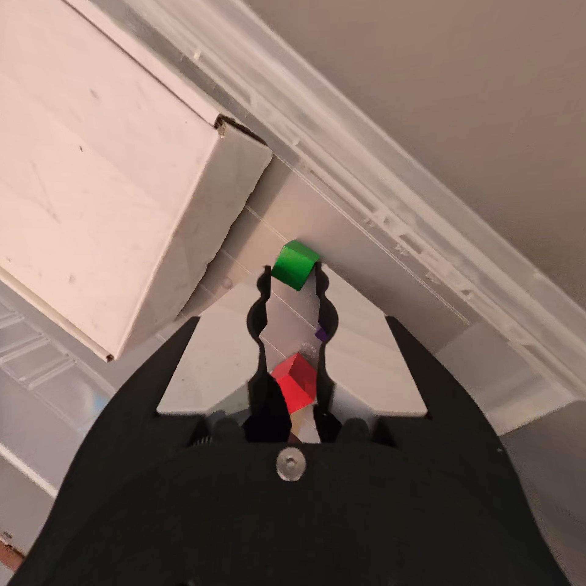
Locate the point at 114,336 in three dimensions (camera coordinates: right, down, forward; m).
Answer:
(-0.105, 0.025, 0.144)

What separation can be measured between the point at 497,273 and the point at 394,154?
89mm

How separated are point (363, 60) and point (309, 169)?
2.05 inches

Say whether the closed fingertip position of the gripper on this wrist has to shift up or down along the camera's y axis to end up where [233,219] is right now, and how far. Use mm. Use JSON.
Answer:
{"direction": "up", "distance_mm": 30}

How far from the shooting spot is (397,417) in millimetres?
61

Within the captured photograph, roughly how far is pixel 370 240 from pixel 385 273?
0.072ft

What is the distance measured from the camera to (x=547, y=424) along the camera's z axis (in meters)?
0.151

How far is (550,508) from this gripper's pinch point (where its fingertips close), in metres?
0.242

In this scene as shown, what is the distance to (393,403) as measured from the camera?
6.4cm

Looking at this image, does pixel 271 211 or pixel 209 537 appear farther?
pixel 271 211

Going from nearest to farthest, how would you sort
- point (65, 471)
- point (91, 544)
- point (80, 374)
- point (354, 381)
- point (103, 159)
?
point (91, 544) → point (354, 381) → point (103, 159) → point (65, 471) → point (80, 374)

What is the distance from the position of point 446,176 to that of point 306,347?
0.130m

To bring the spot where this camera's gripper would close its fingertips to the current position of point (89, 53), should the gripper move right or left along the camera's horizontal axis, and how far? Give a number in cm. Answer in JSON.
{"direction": "left", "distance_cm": 7.8}

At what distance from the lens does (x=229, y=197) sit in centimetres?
13.0

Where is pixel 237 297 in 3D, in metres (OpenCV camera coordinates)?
(-0.024, 0.002, 0.105)

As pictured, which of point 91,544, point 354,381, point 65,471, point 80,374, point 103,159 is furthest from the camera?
point 80,374

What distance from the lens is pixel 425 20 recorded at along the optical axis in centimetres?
10.7

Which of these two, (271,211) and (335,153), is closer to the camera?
(335,153)

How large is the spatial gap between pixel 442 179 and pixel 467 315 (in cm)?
7.6

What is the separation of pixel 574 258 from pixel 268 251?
159mm

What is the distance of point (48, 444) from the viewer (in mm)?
138

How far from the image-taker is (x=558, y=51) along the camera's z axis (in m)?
0.100

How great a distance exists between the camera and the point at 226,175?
113 mm

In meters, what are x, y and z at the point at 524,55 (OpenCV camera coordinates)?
(0.096, -0.099, 0.102)

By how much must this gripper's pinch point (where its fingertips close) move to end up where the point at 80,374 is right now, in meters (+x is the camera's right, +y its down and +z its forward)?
(-0.144, 0.071, 0.014)

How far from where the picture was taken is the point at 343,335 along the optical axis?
85mm

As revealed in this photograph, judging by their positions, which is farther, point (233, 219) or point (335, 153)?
point (233, 219)
